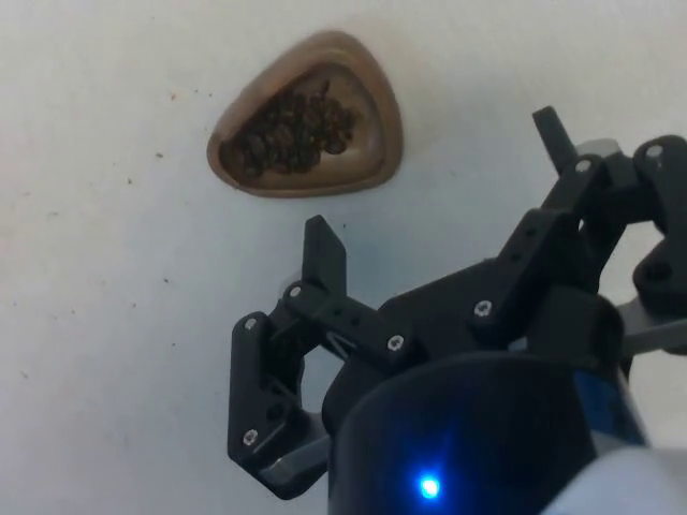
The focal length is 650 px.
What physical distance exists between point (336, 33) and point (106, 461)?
348mm

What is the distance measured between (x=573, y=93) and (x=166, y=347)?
277 millimetres

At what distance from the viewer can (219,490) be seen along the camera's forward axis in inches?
19.58

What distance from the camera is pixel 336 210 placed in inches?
13.98

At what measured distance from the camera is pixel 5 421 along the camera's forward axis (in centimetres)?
45.2

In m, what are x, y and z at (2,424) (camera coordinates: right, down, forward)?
(-0.236, 0.107, 0.454)

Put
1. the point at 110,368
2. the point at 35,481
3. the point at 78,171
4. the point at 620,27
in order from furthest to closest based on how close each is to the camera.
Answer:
the point at 35,481, the point at 110,368, the point at 78,171, the point at 620,27

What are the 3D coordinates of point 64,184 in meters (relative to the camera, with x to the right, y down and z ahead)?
(-0.147, -0.045, 0.346)

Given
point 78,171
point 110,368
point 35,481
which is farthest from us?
point 35,481

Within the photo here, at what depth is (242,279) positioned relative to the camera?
15.05 inches

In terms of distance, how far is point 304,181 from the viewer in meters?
0.335

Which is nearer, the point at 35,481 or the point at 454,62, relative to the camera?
the point at 454,62

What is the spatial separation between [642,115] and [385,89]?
0.129 metres

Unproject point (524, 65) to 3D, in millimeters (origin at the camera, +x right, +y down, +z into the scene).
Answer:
(84, -96, 309)

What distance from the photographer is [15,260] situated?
37.4 cm

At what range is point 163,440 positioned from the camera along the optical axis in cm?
46.4

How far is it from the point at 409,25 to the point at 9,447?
0.397 m

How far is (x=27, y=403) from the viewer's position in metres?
0.442

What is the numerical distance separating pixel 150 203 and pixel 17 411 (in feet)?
0.654

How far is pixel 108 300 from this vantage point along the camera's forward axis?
1.284 ft

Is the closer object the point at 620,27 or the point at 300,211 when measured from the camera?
the point at 620,27

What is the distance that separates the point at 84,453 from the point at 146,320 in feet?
0.458

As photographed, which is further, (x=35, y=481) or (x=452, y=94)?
(x=35, y=481)
